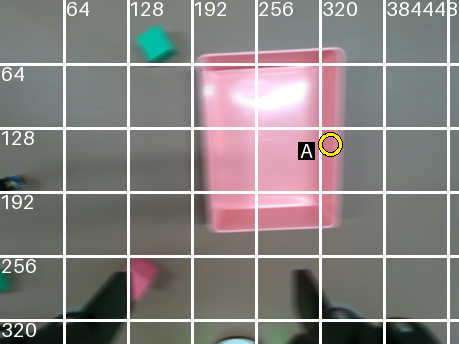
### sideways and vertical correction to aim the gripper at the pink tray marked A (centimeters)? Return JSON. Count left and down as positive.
{"left_cm": -20.4, "down_cm": -7.2}

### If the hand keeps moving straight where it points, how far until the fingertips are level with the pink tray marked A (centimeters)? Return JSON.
{"result_cm": 37.3}

